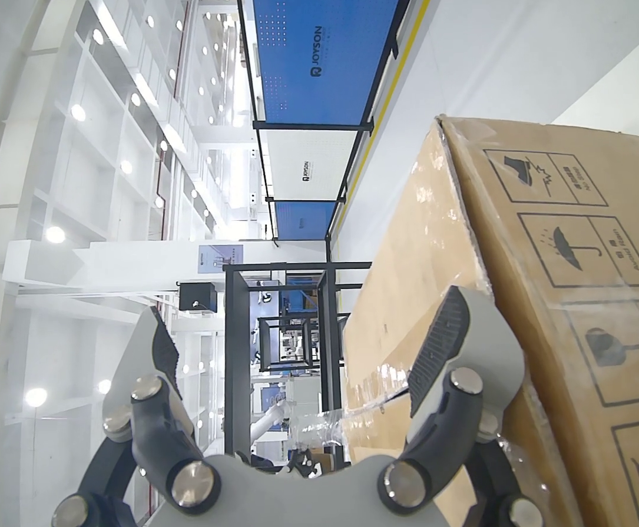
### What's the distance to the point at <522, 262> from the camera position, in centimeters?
I'd estimate 9.6 centimeters.

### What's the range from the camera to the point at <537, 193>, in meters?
Looks like 0.114 meters.

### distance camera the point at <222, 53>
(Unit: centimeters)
The point at <222, 53> sits about 622.6 centimeters away.

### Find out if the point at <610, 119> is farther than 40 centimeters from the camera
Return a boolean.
False

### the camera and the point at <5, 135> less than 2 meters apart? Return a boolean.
False

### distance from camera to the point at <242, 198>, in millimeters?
Approximately 5936 millimeters.

